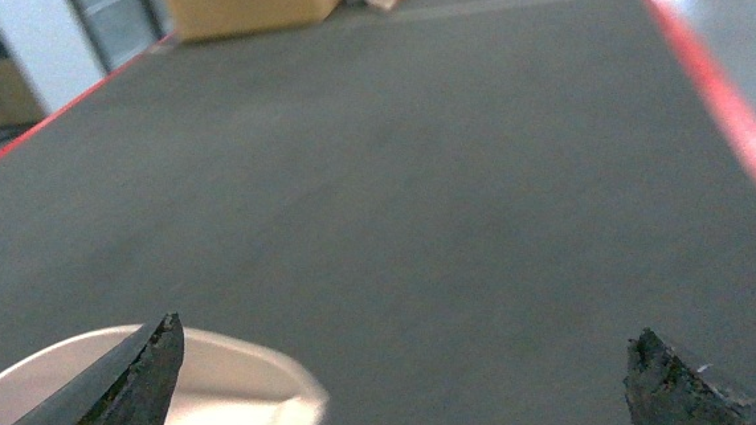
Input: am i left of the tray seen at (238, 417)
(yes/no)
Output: No
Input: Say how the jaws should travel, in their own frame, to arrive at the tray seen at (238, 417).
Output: Left by 3.0 inches, down by 7.6 inches and forward by 4.6 inches
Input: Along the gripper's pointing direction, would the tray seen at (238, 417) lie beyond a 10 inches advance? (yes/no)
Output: No
